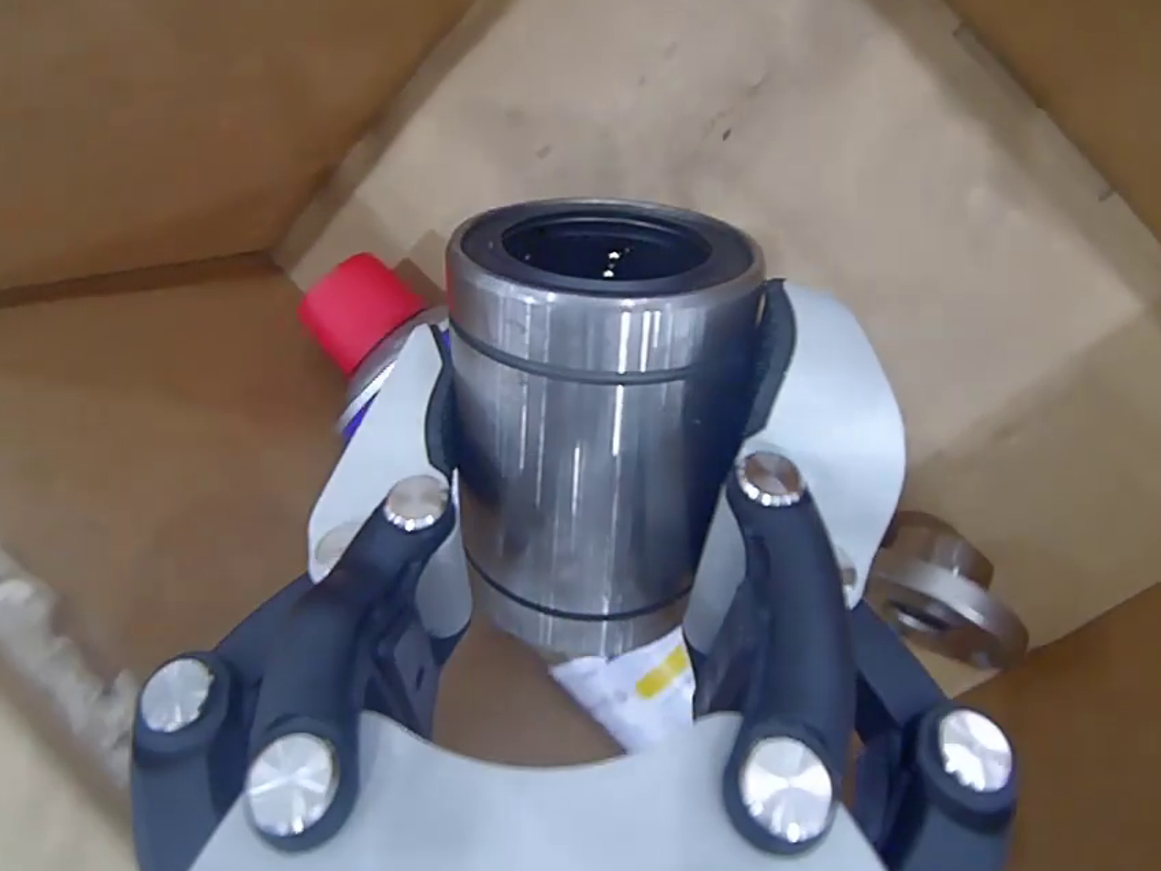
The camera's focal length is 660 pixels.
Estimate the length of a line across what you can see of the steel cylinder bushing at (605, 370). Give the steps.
True size ≈ 8.3 cm
Edges: (605, 200), (605, 655)
Apparent size = 655 - 200 = 455 px
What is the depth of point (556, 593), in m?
0.107
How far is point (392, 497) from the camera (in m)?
0.088
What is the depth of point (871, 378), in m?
0.093
